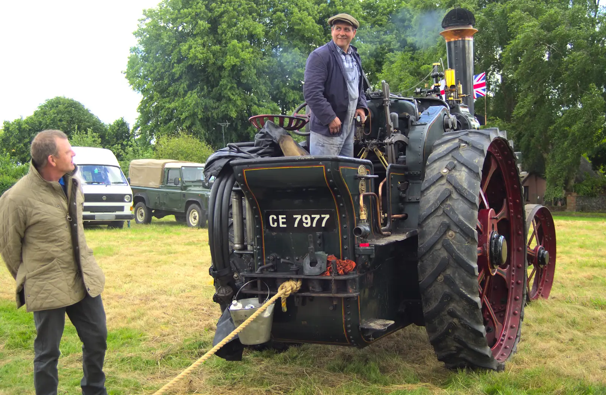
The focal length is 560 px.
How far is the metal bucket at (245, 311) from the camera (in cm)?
341.6
